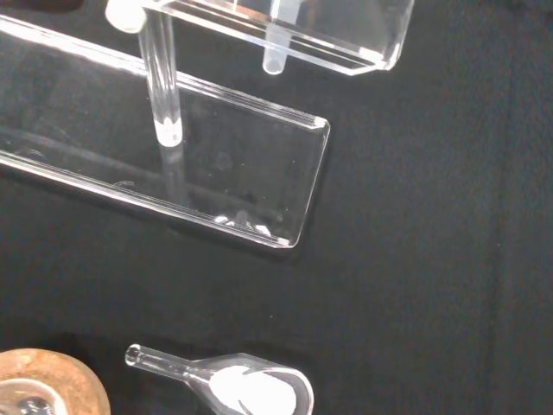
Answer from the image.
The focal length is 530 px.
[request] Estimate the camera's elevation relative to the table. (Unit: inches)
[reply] ~12.4 inches
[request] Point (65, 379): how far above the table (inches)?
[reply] ~1.1 inches
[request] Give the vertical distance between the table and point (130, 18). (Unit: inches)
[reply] ~5.9 inches
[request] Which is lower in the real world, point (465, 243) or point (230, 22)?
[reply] point (465, 243)
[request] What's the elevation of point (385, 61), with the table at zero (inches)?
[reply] ~7.1 inches
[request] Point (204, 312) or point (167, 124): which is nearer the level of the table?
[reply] point (204, 312)
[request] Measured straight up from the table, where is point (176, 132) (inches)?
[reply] ~0.7 inches
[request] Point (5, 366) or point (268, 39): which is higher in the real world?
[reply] point (268, 39)
